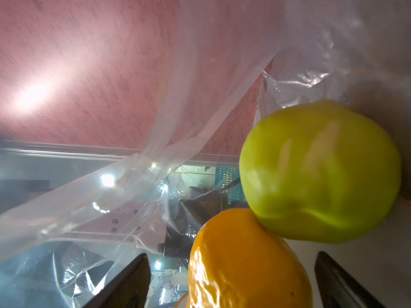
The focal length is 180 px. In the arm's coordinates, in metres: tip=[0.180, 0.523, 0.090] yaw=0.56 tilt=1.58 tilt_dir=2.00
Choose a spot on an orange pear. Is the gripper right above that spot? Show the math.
Orange pear: at (244, 268)
Where the gripper would land: (369, 277)
Gap right in the picture ≈ 0.011 m (as if seen from straight overhead; perspective puts the point's pixel left of the landing spot)
Gap up in the picture ≈ -0.012 m (as if seen from straight overhead; perspective puts the point's pixel above the landing spot)
Picture right, in the arm's axes = (cos(yaw), sin(yaw)) = (cos(0.56), sin(0.56)) = (0.847, 0.531)
Picture up, in the arm's axes = (-sin(yaw), cos(yaw)) = (-0.531, 0.847)
Move = gap right × picture right + gap up × picture up = 0.011 × (0.847, 0.531) + (-0.012) × (-0.531, 0.847) = (0.016, -0.004) m
Goal = tip + move = (0.180, 0.523) + (0.016, -0.004) = (0.196, 0.519) m
Distance to move = √(0.016² + (-0.004)²) = 0.016 m
Lined up (within 0.02 m)? 0.016 < 0.02, so yes
